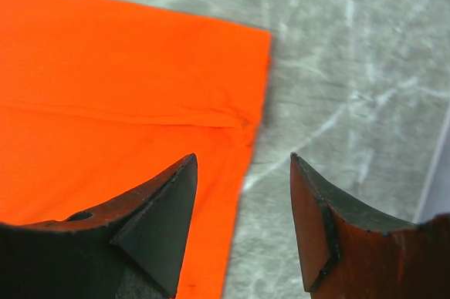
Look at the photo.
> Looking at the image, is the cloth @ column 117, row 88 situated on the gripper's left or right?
left
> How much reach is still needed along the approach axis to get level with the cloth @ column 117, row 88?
approx. 0.104 metres
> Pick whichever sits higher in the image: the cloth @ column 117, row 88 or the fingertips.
the cloth @ column 117, row 88
